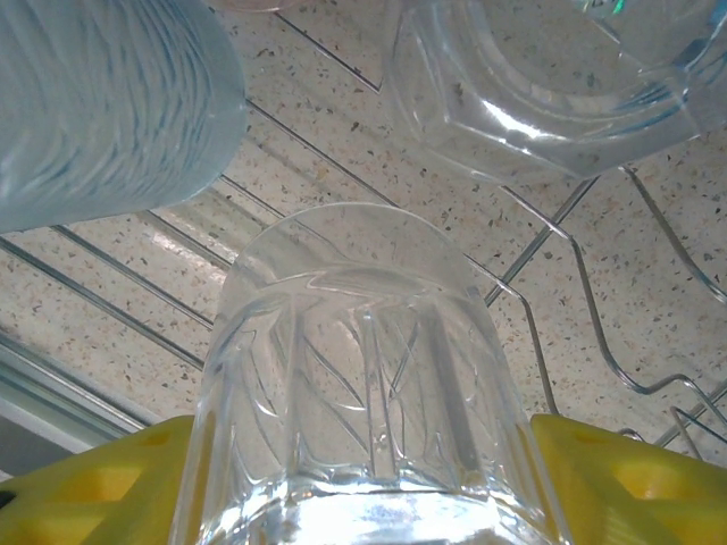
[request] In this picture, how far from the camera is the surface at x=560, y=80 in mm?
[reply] The camera is 179 mm from the surface at x=560, y=80.
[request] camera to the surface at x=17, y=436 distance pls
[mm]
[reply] Maybe 254 mm.
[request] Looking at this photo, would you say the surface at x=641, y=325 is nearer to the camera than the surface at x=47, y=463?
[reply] yes
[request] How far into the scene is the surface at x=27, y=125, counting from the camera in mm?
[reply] Approximately 75 mm.
